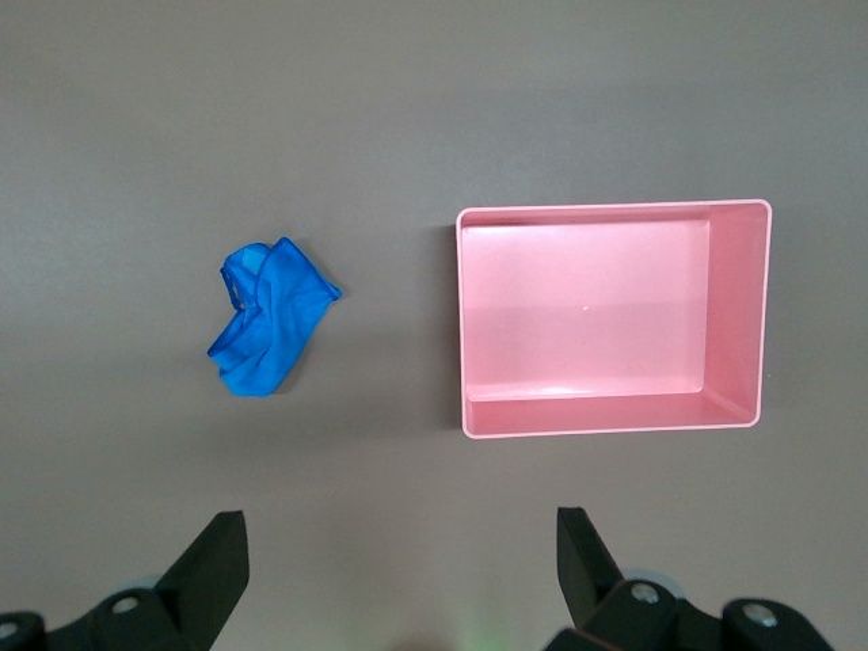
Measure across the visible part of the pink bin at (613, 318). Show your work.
True span ≈ 32.8 cm
Edge pixels: (461, 323), (763, 314)
Span in pixels = √((763 - 461)² + (323 - 314)²) = 302 px
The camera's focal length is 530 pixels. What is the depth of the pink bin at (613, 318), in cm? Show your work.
Depth = focal length × true span / span in pixels = 530 × 32.8 / 302 = 57.6 cm
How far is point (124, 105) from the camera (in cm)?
59.5
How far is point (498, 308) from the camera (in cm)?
63.2
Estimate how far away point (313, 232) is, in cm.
62.0
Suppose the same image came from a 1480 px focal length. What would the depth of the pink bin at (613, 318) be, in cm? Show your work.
Depth = focal length × true span / span in pixels = 1480 × 32.8 / 302 = 160.7 cm
